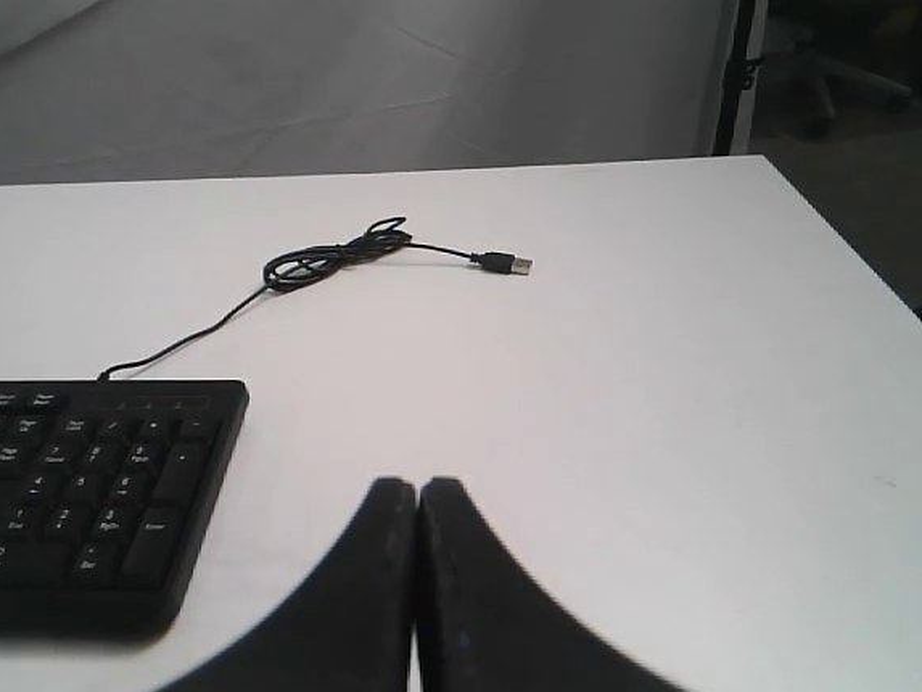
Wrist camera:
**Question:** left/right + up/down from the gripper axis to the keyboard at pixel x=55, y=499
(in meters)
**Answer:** In gripper coordinates, pointing the fingers straight at the keyboard at pixel x=55, y=499 calls for a shift of 0.139 metres left and 0.091 metres down.

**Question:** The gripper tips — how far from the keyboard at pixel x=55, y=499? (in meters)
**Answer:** The gap from the gripper tips to the keyboard at pixel x=55, y=499 is around 0.243 metres.

